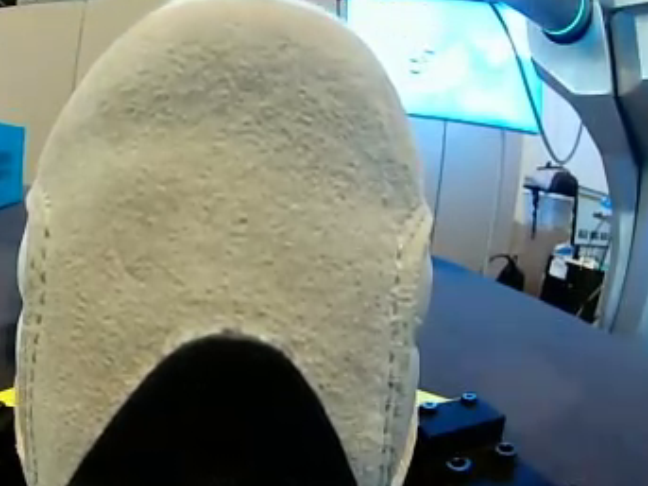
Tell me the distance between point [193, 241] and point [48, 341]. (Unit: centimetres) 3.2
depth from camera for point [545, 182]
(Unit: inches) 105.6
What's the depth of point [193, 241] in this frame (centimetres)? 6.3
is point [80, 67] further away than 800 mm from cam yes
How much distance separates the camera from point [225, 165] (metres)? 0.065
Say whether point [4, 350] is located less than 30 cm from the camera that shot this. yes
